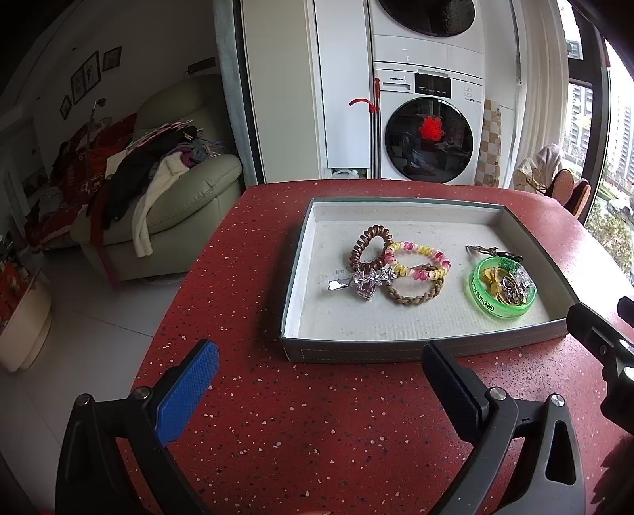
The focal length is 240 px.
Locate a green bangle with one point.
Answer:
(501, 291)

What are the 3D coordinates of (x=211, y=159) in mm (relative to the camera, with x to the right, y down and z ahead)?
(-463, -474, 894)

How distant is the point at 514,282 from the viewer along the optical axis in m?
0.201

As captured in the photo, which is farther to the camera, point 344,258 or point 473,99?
point 473,99

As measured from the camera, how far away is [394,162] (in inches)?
46.04

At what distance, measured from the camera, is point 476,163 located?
1071mm

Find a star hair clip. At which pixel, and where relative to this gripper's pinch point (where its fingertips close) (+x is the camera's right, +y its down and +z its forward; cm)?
(364, 284), offset (4.1, -2.2, 9.0)

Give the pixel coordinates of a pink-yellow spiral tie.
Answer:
(420, 262)

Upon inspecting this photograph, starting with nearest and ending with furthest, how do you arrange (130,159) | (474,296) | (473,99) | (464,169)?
(474,296) → (130,159) → (473,99) → (464,169)

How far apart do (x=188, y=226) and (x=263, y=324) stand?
800 mm

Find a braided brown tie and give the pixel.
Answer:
[414, 294]

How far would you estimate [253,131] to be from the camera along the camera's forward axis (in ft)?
2.972

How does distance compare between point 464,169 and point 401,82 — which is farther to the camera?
point 464,169

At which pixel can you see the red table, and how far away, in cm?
(317, 435), 13.6 cm

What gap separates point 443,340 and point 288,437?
12.3cm

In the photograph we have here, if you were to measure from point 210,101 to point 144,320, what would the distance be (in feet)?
4.056

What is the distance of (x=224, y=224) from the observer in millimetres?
359

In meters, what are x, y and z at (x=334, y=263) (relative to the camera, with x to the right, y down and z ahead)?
(0.016, -0.008, 0.259)

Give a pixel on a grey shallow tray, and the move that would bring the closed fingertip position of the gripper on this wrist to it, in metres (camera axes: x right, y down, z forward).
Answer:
[357,350], offset (0.026, 0.019, 0.027)

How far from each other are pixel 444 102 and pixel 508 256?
1135mm

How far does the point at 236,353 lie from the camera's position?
0.191m

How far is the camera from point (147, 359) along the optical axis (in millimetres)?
183

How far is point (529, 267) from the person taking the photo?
222mm
